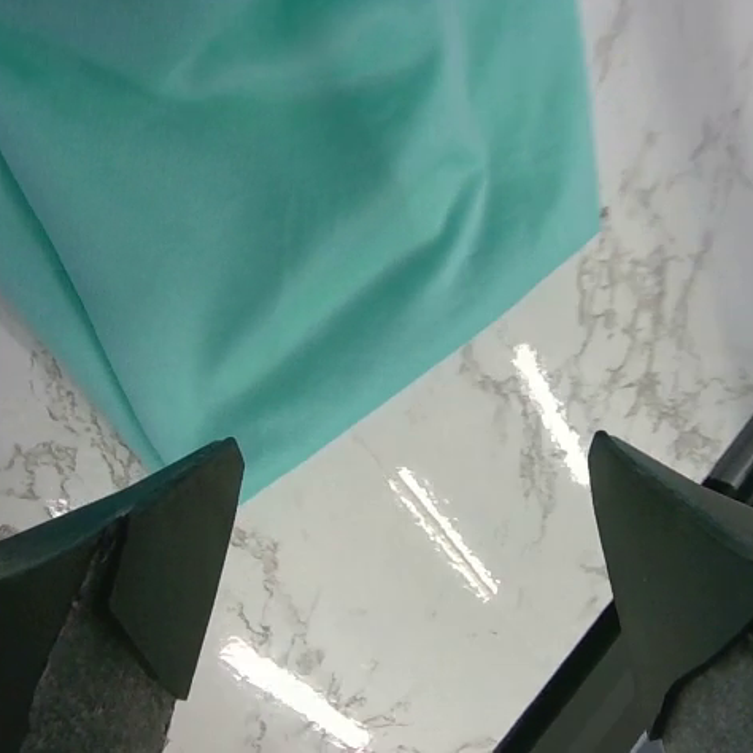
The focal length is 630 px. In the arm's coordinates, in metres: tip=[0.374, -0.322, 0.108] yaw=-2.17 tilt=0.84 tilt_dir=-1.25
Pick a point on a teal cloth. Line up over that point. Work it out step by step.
Teal cloth: pixel (251, 204)
Going straight down, the gripper lands at: (280, 380)
Gap right in the picture: about -0.006 m
Gap up in the picture: about 0.059 m
Picture right, in the arm's axes = (cos(yaw), sin(yaw)) = (cos(-2.17), sin(-2.17)) = (-0.564, -0.826)
Picture up, in the arm's axes = (-sin(yaw), cos(yaw)) = (0.826, -0.564)
Move = gap right * picture right + gap up * picture up = -0.006 * (-0.564, -0.826) + 0.059 * (0.826, -0.564) = (0.052, -0.028) m
Goal = tip + move = (0.374, -0.322) + (0.052, -0.028) = (0.426, -0.350) m
Length of the move = sqrt(0.052^2 + (-0.028)^2) = 0.059 m
Lined up to begin with (within 0.02 m)? 0.059 >= 0.02, so no
